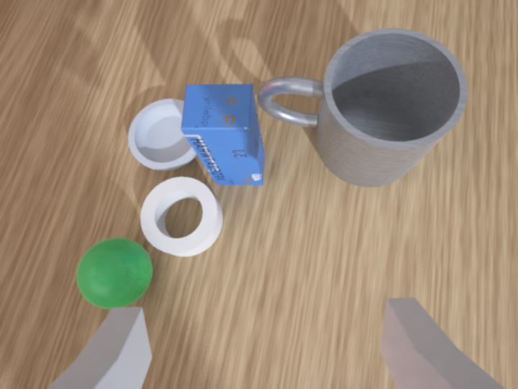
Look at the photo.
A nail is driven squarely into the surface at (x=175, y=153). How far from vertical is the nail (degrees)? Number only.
0
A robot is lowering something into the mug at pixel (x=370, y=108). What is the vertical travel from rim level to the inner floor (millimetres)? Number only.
62
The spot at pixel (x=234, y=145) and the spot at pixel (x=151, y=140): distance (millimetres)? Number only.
104
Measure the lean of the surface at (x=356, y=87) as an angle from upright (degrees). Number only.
1
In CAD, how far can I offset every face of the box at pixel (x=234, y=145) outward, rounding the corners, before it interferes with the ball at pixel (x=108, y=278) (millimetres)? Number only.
63
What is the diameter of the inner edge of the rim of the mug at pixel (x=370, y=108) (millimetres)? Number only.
66
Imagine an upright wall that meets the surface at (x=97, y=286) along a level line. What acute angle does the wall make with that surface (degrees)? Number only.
67
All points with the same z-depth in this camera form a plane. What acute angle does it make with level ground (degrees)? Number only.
17
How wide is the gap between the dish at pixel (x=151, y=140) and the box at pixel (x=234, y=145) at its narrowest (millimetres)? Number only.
11
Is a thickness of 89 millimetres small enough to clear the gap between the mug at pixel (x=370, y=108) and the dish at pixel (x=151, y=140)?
no
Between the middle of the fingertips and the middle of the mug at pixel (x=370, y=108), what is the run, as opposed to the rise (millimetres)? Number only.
135
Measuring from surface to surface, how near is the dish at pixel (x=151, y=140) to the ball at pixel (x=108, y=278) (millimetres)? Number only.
52
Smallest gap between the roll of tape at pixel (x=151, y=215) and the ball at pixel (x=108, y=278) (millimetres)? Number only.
5
